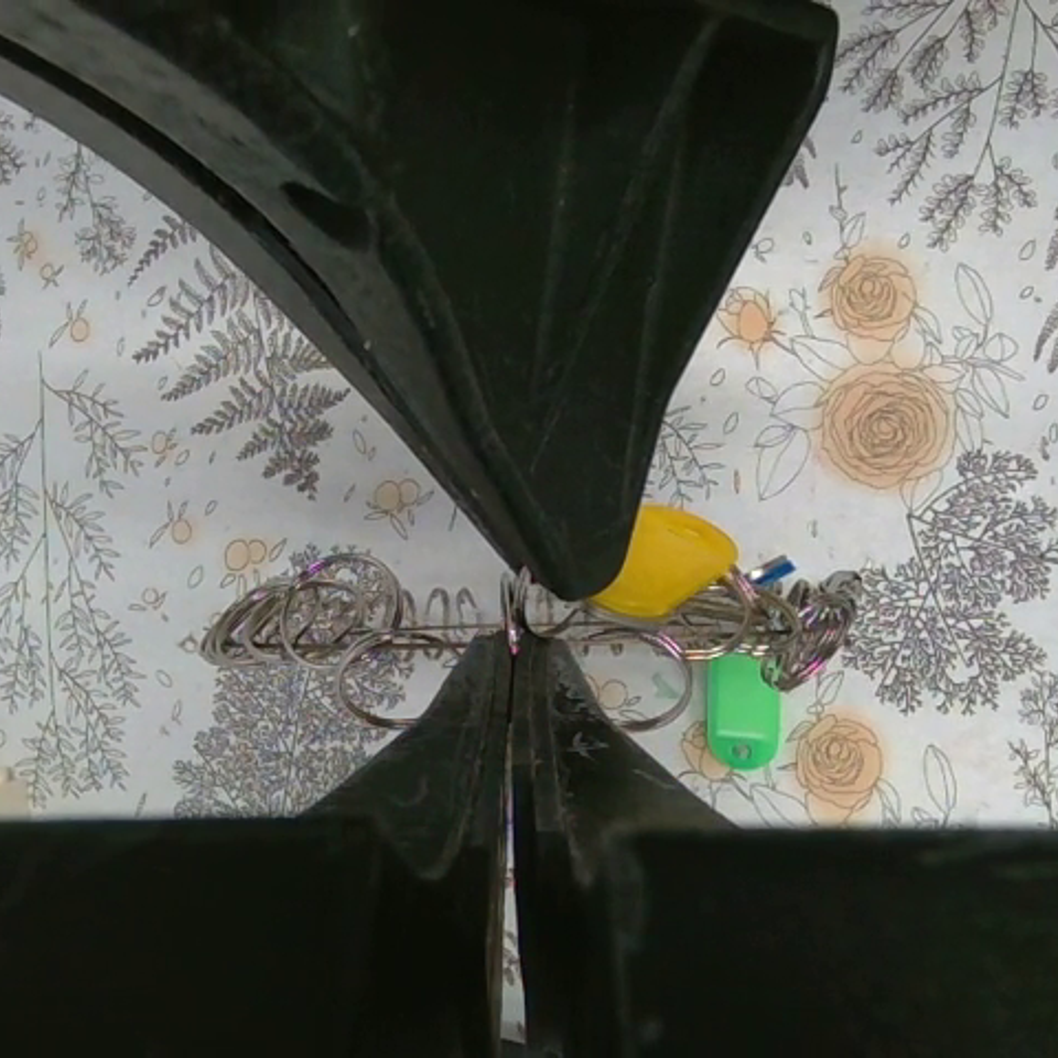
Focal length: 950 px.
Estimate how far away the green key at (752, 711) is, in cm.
29.4
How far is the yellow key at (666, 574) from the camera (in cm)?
15.7
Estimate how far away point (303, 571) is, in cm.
33.3
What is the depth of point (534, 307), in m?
0.106
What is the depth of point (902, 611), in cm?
29.4
